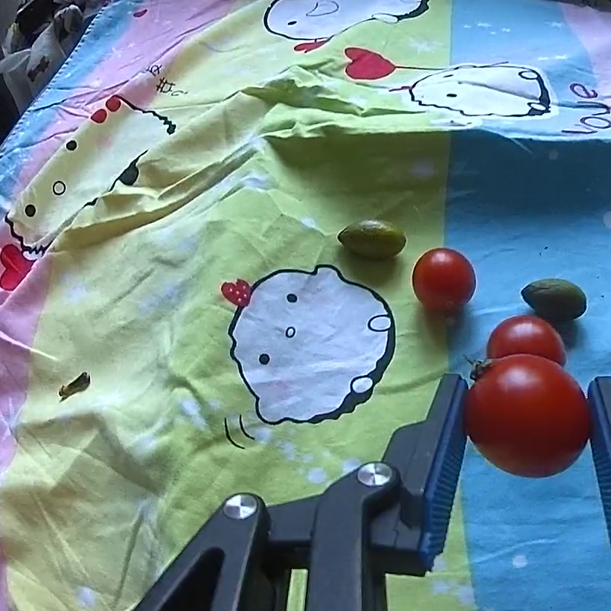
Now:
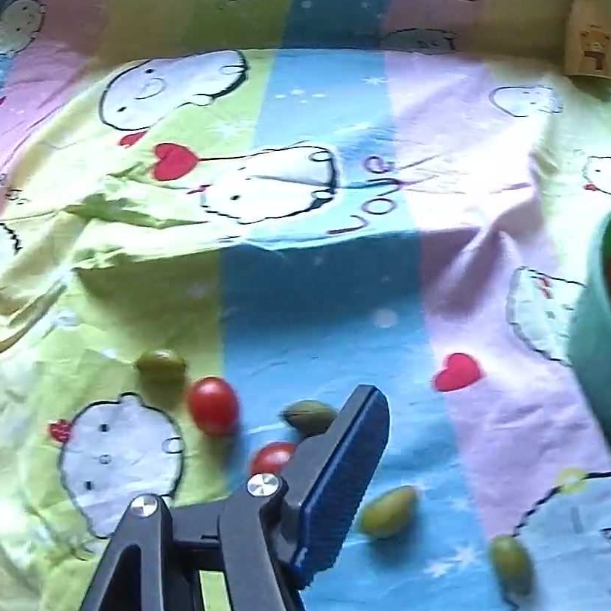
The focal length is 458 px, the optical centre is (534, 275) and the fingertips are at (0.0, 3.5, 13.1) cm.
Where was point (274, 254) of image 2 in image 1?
[511, 142]
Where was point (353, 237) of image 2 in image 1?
[588, 138]
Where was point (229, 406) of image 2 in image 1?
[466, 278]
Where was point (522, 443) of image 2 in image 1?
out of view
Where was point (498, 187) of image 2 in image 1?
out of view
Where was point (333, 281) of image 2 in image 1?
[565, 177]
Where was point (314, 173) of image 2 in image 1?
[525, 88]
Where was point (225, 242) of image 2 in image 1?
[456, 126]
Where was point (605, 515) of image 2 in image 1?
out of view
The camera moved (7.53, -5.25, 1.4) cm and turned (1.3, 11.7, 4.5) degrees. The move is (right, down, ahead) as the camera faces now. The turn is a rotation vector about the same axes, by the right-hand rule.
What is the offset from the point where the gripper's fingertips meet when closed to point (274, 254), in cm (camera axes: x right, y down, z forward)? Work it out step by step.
In image 1: (511, 142)
Lens distortion: too large to triangulate
Depth by eye ≈ 22.2 cm
Right of the camera ≈ -14.3 cm
Down from the camera ≈ -1.1 cm
From the fingertips = (right, down, depth) − fingertips = (-14.3, -1.1, 22.2) − (0.0, 3.5, 13.1) = (-14.3, -4.6, 9.1) cm
Would the fingertips close on that exact spot? no
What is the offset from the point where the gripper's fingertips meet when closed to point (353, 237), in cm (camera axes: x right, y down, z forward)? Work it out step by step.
In image 1: (588, 138)
Lens distortion: too large to triangulate
Depth by eye ≈ 24.6 cm
Right of the camera ≈ -10.3 cm
Down from the camera ≈ -2.2 cm
From the fingertips = (right, down, depth) − fingertips = (-10.3, -2.2, 24.6) − (0.0, 3.5, 13.1) = (-10.3, -5.7, 11.5) cm
Would the fingertips close on that exact spot? no
